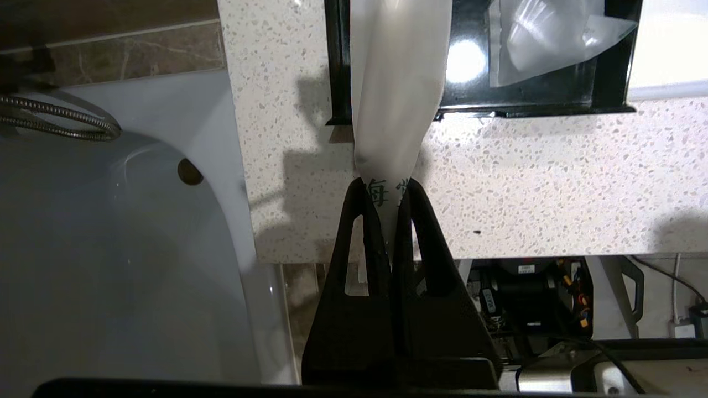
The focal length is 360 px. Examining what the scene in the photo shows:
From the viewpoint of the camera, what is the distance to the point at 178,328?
111.0 cm

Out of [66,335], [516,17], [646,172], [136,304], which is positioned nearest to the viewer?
[516,17]

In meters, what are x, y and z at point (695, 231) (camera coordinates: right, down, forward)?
(0.287, 0.023, 0.297)

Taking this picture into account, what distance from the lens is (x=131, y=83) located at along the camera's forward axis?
0.584 meters

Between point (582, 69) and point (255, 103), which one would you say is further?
point (255, 103)

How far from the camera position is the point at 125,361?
1121 millimetres

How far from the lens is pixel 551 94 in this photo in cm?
28.0

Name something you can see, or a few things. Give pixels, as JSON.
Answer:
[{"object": "packet", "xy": [397, 83]}]

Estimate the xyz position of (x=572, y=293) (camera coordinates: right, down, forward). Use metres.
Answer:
(0.623, 0.255, 1.011)

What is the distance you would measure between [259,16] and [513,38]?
0.207 meters

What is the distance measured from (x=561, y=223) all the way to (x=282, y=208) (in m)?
0.254

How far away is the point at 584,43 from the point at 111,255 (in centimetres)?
121.5

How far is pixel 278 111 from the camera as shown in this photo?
1.061 feet

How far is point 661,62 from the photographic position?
0.272m

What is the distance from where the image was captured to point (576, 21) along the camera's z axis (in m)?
0.233

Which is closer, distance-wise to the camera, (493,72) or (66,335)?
(493,72)

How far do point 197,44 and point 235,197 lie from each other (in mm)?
270

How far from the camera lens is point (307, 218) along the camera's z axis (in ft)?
1.137
